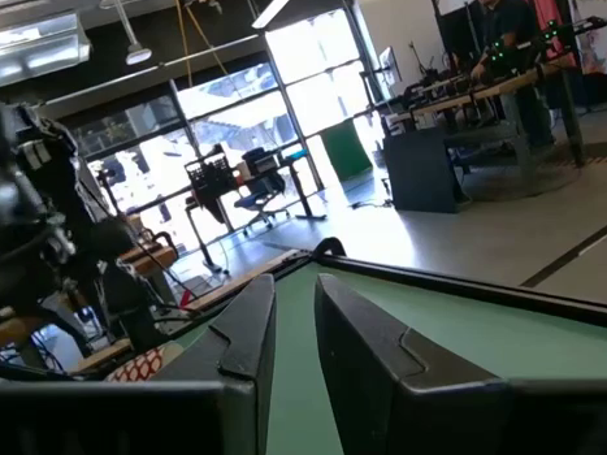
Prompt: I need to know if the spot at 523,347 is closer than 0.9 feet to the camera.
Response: No.

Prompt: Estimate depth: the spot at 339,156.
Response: Around 11.8 feet.

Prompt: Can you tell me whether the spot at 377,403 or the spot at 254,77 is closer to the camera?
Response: The spot at 377,403.

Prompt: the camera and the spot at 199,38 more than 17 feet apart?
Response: No.

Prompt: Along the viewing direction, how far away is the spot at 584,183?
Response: Around 8.8 feet.

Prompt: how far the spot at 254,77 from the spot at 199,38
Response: Around 2.0 feet.

